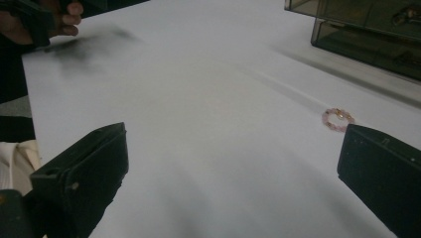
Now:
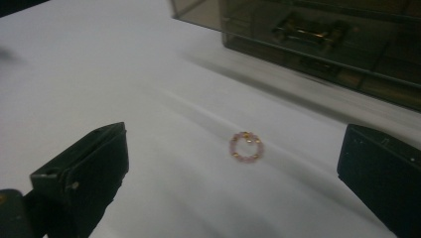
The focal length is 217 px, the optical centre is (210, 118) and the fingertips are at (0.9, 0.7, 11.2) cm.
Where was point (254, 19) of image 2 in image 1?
[374, 5]
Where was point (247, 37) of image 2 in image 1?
[358, 24]
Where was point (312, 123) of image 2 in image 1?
[402, 111]
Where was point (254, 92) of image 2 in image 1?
[343, 82]
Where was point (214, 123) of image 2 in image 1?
[307, 100]
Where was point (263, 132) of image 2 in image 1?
[353, 112]
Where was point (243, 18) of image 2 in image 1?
[360, 8]
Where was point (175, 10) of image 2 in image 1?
[290, 2]
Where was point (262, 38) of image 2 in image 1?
[375, 25]
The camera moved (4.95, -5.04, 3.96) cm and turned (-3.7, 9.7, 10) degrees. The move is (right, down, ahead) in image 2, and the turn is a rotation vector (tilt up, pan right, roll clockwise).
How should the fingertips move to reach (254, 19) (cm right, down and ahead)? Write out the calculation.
Match in image 1: (374, 5)
Lens distortion: small
Corrected for the turn = (374, 5) rotated by (3.7, -9.7, -10) degrees = (306, -24)
Parallax in x = 306 - 254 = 52 px
Pixels from centre = 306 - 210 = 96 px
Depth = (focal length * move right - pixels from centre * move ahead) / parallax = (217 * 4.95 - 96 * 3.96) / 52 = (1074.15 - 380.16) / 52 = 693.99 / 52 = 13.3 cm
Right of the camera: about 2.8 cm
Down from the camera: about -6.2 cm
From the fingertips = (right, down, depth) - fingertips = (2.8, -6.2, 13.3) - (0.9, 0.7, 11.2) = (1.9, -6.9, 2.1) cm
Would closing now pinch that exact spot? no
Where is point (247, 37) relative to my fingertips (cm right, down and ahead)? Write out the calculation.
Match in image 1: (358, 24)
Lens distortion: small
Corrected for the turn = (358, 24) rotated by (3.7, -9.7, -10) degrees = (295, -4)
Parallax in x = 295 - 247 = 48 px
Pixels from centre = 295 - 210 = 85 px
Depth = (focal length * move right - pixels from centre * move ahead) / parallax = (217 * 4.95 - 85 * 3.96) / 48 = (1074.15 - 336.6) / 48 = 737.55 / 48 = 15.4 cm
Right of the camera = (x - centre x) * depth / focal length = (247 - 210) * 15.4 / 217 = 2.6 cm
Down from the camera = (y - centre y) * depth / focal length = (37 - 118) * 15.4 / 217 = -5.7 cm
From the fingertips = (right, down, depth) - fingertips = (2.6, -5.7, 15.4) - (0.9, 0.7, 11.2) = (1.7, -6.4, 4.2) cm
Would closing now pinch that exact spot? no
